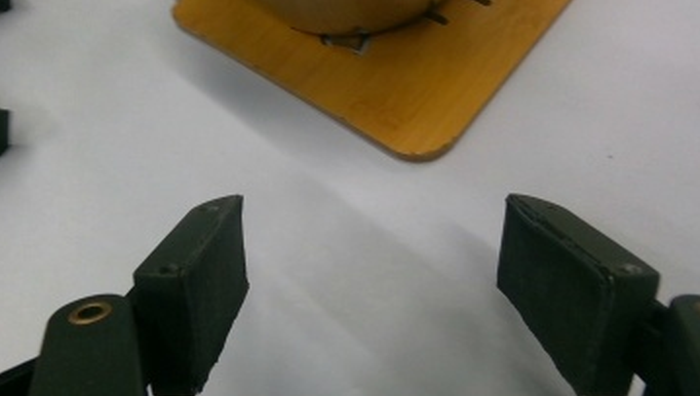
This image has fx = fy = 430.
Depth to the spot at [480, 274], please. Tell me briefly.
Around 11.7 cm.
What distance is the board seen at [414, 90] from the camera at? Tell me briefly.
Depth: 14.2 cm.
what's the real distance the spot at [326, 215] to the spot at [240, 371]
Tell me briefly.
Somewhere around 5.1 cm.
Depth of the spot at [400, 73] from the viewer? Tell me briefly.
Looks like 14.7 cm.
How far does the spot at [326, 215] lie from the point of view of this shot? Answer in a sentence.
It's roughly 13.2 cm from the lens.
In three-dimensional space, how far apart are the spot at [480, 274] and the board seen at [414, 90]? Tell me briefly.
Approximately 6.4 cm.
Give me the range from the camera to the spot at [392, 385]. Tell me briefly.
10.8 cm or so.
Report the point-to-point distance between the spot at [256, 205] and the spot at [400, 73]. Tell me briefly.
Looks like 6.7 cm.
